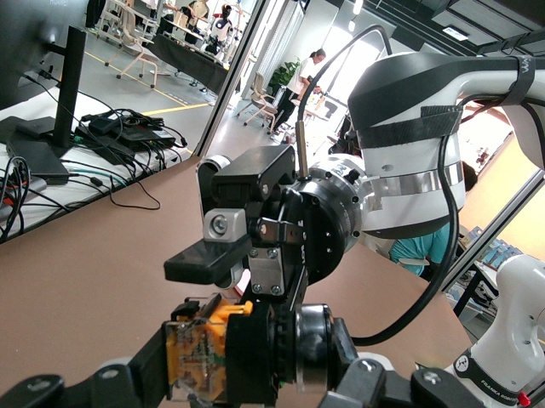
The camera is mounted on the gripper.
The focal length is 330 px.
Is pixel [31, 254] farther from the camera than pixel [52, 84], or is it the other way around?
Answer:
pixel [52, 84]
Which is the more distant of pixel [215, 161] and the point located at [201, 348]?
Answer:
pixel [215, 161]
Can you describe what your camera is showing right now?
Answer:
A white robot arm with a black gripper mechanism and an orange translucent part is over a bare brown tabletop, with tangled cables and a monitor to the left, another white arm at the lower right, and people in the background.
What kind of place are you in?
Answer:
An indoor robotics lab or workshop
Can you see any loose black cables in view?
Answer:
Yes, there are several.
